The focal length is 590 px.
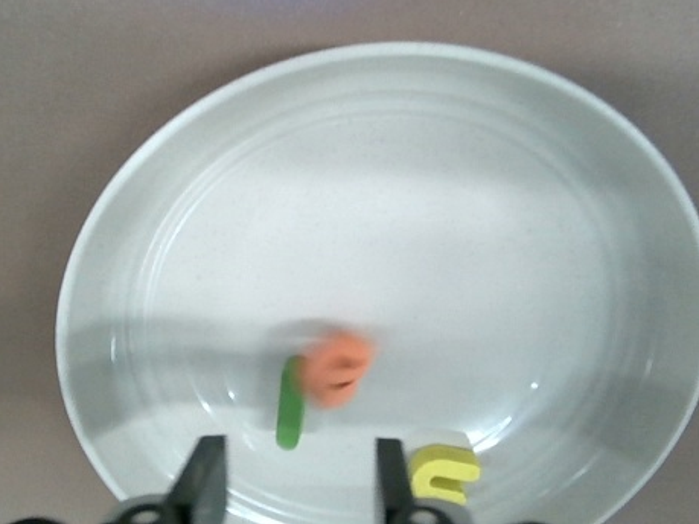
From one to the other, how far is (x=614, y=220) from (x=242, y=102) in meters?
0.113

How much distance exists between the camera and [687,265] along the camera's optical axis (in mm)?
174

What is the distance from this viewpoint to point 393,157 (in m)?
0.173

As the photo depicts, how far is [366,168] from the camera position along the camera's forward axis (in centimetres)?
17.4

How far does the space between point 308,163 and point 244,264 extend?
0.125 ft

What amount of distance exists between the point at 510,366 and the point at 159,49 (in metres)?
0.151

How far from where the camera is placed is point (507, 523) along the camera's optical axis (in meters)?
0.223

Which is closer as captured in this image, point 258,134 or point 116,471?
point 258,134

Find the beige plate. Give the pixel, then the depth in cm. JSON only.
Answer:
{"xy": [582, 195], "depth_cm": 17.5}

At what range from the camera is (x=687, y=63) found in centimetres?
17.1

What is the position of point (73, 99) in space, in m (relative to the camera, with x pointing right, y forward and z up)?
(-0.079, 0.166, 0.046)

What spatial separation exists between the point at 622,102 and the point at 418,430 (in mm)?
129

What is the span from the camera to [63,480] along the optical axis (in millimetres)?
222

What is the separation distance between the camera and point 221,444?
156mm

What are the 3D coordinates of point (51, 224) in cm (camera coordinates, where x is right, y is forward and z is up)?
(-9.3, 18.1, 1.2)

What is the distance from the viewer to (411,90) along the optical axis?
0.518 ft

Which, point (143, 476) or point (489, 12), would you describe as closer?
point (489, 12)

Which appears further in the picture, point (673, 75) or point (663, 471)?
point (663, 471)
